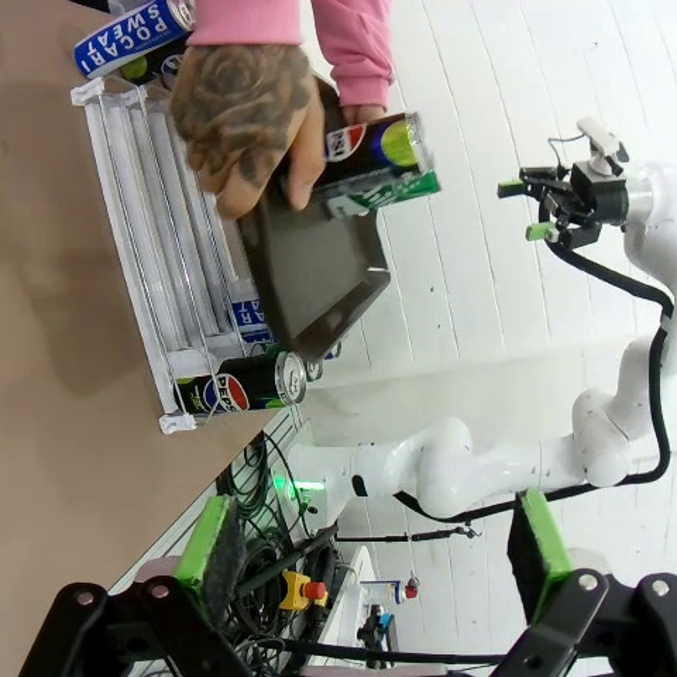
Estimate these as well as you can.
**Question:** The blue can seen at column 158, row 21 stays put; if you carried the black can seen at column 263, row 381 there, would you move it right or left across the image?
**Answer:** left

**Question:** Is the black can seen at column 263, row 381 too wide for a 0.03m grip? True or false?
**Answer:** true

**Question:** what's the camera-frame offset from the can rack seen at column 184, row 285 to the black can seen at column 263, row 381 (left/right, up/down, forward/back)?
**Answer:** right by 0.101m; down by 0.105m; back by 0.101m

